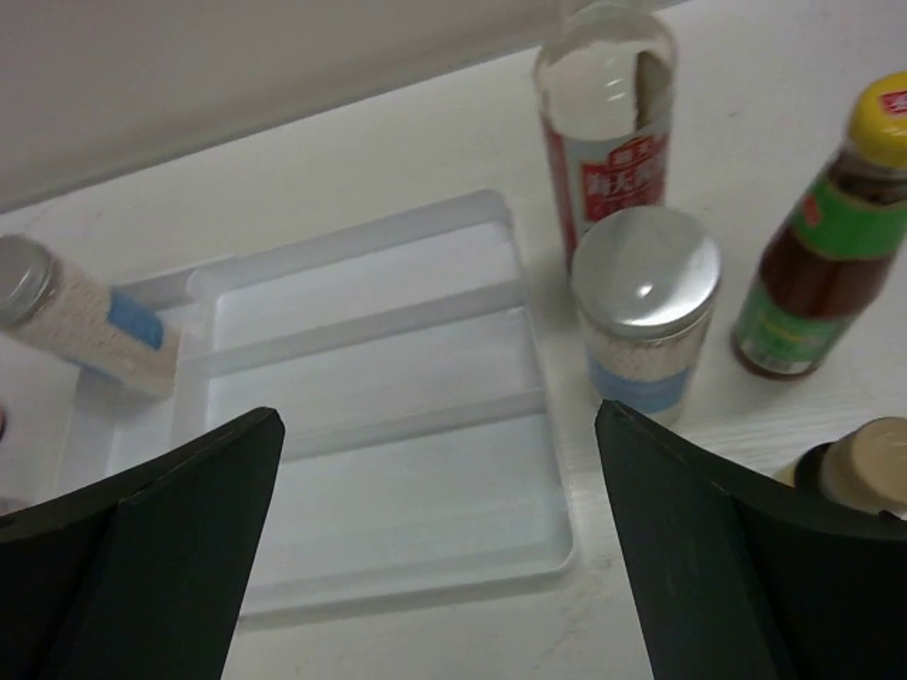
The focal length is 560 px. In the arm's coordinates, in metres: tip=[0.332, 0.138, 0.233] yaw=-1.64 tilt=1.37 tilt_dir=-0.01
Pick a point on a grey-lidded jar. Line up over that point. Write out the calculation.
Grey-lidded jar: pixel (646, 265)
Where the gripper would land: (554, 539)
Error right in the picture ≈ 0.066 m
Error up in the picture ≈ 0.078 m
Picture right, in the arm's axes = (cos(yaw), sin(yaw)) = (cos(-1.64), sin(-1.64)) = (-0.069, -0.998)
Picture up, in the arm's axes = (-sin(yaw), cos(yaw)) = (0.998, -0.069)
Move = error right × picture right + error up × picture up = 0.066 × (-0.069, -0.998) + 0.078 × (0.998, -0.069) = (0.073, -0.071) m
Target = tip + move = (0.332, 0.138) + (0.073, -0.071) = (0.405, 0.067) m
Distance to move = √(0.073² + (-0.071)²) = 0.102 m
Lined up before the move (within 0.02 m)? 0.102 ≥ 0.02, so no
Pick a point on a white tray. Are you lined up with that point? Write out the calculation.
White tray: pixel (383, 332)
Where the gripper would land: (554, 539)
Error right in the picture ≈ -0.112 m
Error up in the picture ≈ 0.152 m
Picture right, in the arm's axes = (cos(yaw), sin(yaw)) = (cos(-1.64), sin(-1.64)) = (-0.069, -0.998)
Picture up, in the arm's axes = (-sin(yaw), cos(yaw)) = (0.998, -0.069)
Move = error right × picture right + error up × picture up = -0.112 × (-0.069, -0.998) + 0.152 × (0.998, -0.069) = (0.159, 0.101) m
Target = tip + move = (0.332, 0.138) + (0.159, 0.101) = (0.491, 0.239) m
Distance to move = √(0.159² + 0.101²) = 0.188 m
Lined up (within 0.02 m)? 0.188 ≥ 0.02, so no
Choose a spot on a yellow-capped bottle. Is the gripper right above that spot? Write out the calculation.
Yellow-capped bottle: pixel (826, 262)
Where the gripper would land: (554, 539)
Error right in the picture ≈ 0.140 m
Error up in the picture ≈ 0.084 m
Picture right, in the arm's axes = (cos(yaw), sin(yaw)) = (cos(-1.64), sin(-1.64)) = (-0.069, -0.998)
Picture up, in the arm's axes = (-sin(yaw), cos(yaw)) = (0.998, -0.069)
Move = error right × picture right + error up × picture up = 0.140 × (-0.069, -0.998) + 0.084 × (0.998, -0.069) = (0.074, -0.146) m
Target = tip + move = (0.332, 0.138) + (0.074, -0.146) = (0.406, -0.008) m
Distance to move = √(0.074² + (-0.146)²) = 0.164 m
Lined up (within 0.02 m)? 0.164 ≥ 0.02, so no
